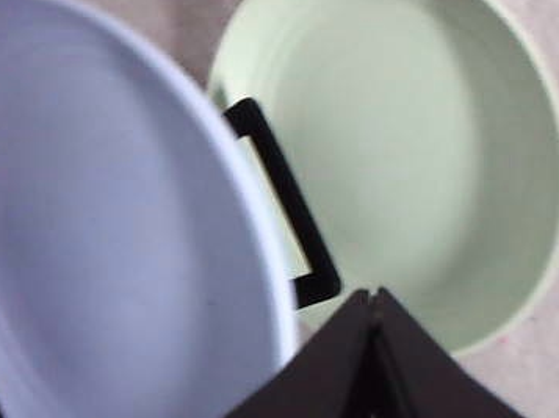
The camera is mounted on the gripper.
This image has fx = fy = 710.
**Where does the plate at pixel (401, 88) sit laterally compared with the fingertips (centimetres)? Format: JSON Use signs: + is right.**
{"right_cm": 1.4}

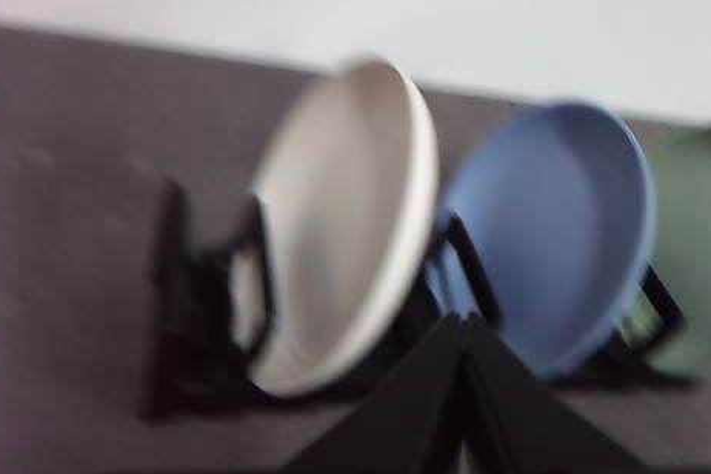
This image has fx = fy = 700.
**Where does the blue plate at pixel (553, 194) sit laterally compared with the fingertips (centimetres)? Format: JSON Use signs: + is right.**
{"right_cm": 6.5}

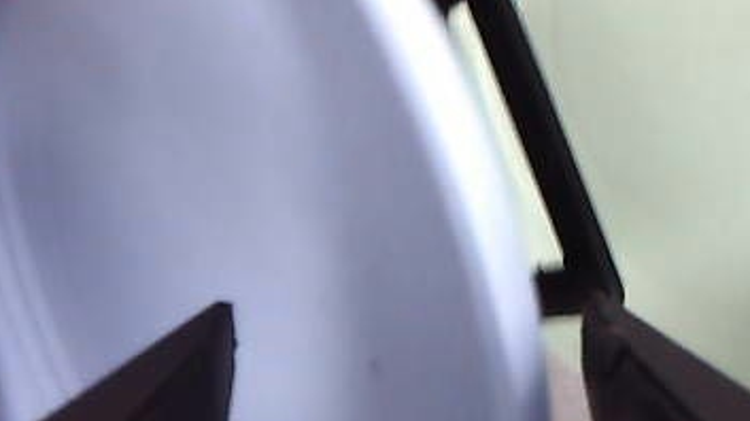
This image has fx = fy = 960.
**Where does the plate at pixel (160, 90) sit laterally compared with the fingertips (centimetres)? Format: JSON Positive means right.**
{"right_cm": -4.7}

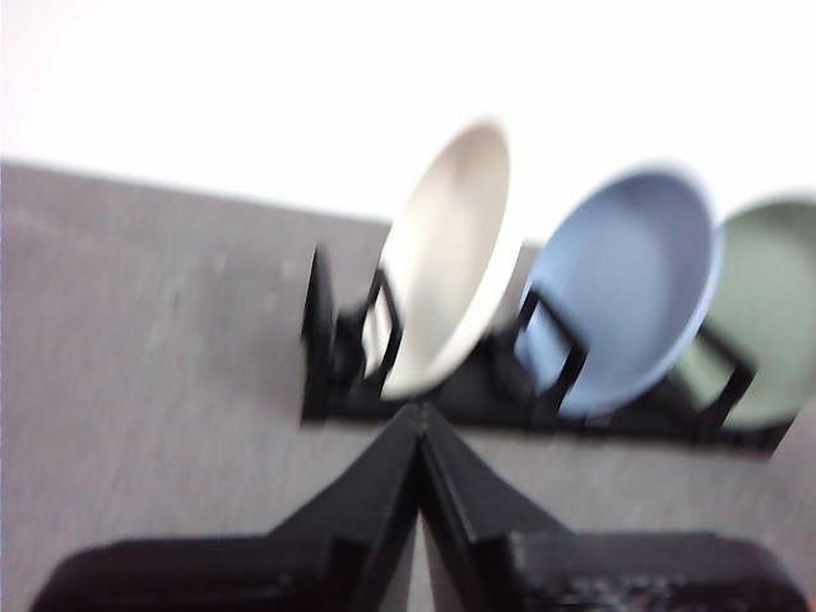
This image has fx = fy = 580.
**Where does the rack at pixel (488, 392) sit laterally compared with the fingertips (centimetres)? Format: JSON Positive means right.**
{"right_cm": 5.7}

